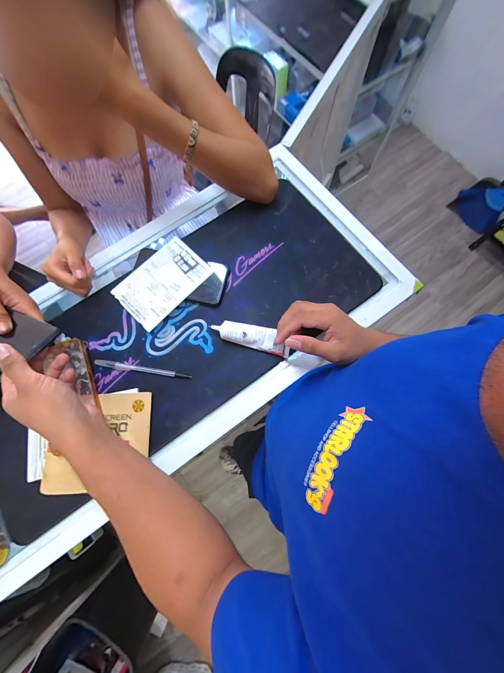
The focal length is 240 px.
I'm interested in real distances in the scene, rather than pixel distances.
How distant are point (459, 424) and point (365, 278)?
0.314m

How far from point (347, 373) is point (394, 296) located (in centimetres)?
20.1

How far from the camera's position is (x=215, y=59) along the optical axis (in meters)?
1.234

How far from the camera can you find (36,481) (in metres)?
0.355

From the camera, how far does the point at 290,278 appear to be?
1.410 feet

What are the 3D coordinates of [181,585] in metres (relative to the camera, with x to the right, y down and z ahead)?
(-0.070, 0.248, 0.243)

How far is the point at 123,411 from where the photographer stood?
0.379 m

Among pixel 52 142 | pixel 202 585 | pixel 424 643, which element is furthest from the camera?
pixel 52 142

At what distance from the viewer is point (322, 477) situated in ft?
0.640

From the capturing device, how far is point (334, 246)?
0.440m

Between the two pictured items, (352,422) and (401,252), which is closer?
(352,422)

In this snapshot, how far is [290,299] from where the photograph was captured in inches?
16.62

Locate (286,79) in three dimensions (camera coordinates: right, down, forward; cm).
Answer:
(15.3, -113.1, 107.5)

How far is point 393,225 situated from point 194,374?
1769mm

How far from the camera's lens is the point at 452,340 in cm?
23.3

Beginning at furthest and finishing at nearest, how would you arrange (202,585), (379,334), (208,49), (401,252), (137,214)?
(401,252)
(208,49)
(137,214)
(379,334)
(202,585)

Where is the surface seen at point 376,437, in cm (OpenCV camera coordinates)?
(9.5, 7.7, 18.6)

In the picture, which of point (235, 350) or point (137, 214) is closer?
point (235, 350)

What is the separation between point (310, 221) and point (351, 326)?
9.39 inches

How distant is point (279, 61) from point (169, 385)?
1382mm

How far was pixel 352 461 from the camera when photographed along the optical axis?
7.28 inches

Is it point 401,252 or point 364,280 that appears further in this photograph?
point 401,252

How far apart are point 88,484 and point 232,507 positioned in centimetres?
120.6
